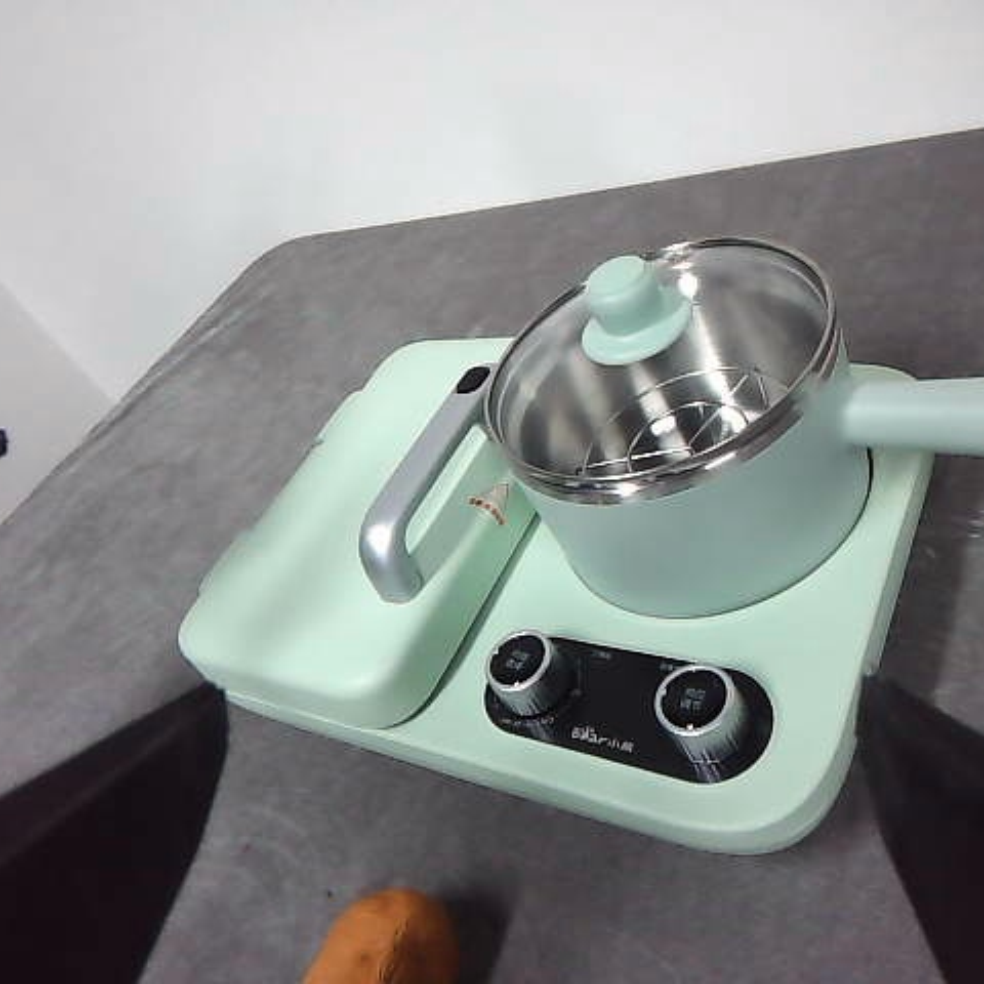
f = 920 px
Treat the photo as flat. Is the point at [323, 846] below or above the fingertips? below
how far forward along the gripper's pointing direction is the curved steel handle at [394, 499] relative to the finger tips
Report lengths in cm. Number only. 31.1
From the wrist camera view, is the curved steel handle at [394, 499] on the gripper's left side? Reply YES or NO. YES
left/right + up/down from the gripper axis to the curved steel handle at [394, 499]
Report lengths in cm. 7.1 left, 9.4 down
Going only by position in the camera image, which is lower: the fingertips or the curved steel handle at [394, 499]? the fingertips
